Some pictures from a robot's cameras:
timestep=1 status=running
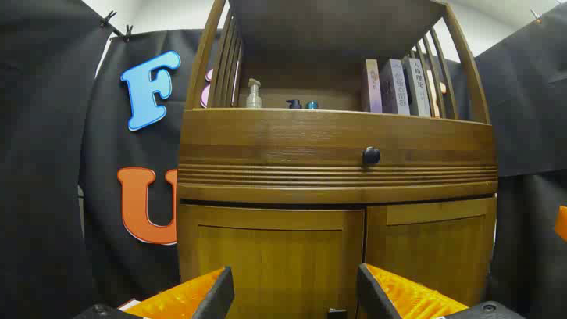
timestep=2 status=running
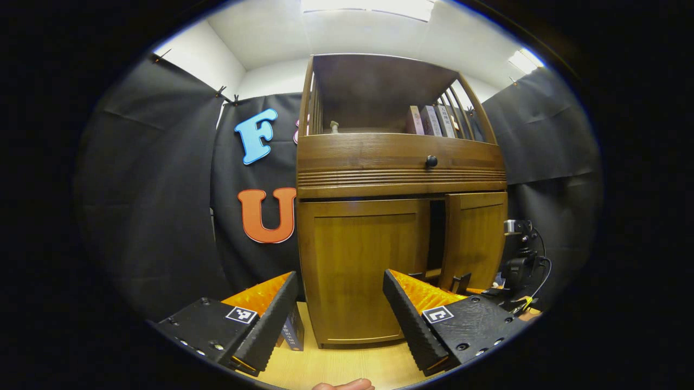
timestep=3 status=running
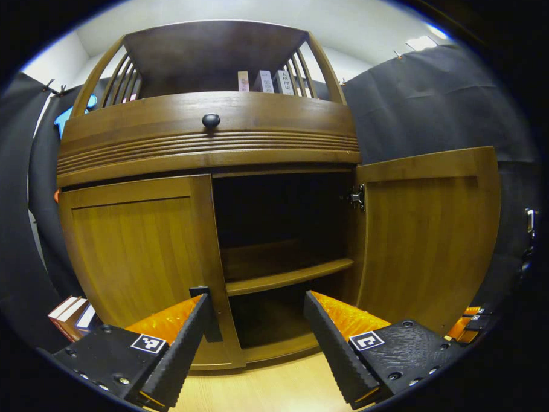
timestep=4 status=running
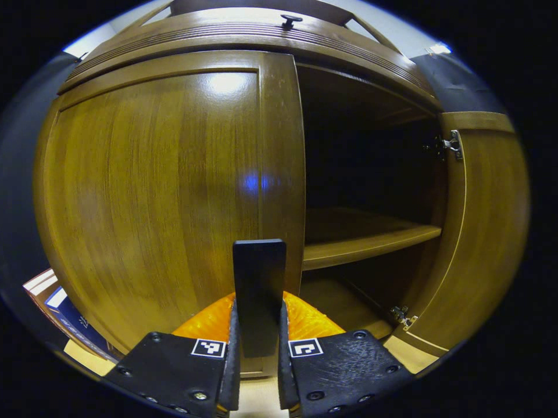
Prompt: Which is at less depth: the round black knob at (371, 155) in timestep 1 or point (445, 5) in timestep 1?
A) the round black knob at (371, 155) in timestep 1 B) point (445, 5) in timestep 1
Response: A)

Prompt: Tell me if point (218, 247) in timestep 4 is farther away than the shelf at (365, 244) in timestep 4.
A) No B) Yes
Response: A)

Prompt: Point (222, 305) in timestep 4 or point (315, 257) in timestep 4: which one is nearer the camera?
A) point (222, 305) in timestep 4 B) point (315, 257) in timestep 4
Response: A)

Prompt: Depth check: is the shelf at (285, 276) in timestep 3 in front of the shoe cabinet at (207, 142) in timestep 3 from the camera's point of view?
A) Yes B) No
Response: B)

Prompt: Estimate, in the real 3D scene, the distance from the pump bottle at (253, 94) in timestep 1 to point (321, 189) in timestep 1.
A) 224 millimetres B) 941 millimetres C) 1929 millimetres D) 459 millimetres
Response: D)

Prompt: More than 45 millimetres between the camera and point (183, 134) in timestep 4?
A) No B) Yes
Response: B)

